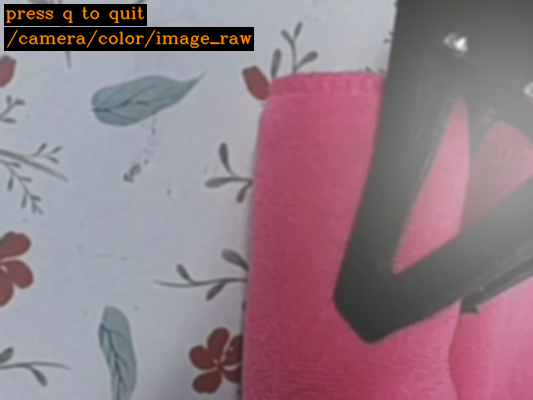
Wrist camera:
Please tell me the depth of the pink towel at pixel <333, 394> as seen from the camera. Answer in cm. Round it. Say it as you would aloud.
twelve centimetres

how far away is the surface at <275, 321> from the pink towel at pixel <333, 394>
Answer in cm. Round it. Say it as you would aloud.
two centimetres

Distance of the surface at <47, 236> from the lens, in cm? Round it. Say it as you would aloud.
thirteen centimetres

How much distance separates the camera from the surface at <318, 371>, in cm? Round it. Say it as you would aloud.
twelve centimetres

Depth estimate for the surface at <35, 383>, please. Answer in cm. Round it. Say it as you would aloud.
thirteen centimetres

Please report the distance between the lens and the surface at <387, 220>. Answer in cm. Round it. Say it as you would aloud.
twelve centimetres

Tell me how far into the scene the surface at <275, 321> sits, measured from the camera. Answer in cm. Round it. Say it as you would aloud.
thirteen centimetres

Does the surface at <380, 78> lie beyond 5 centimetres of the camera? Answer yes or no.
yes

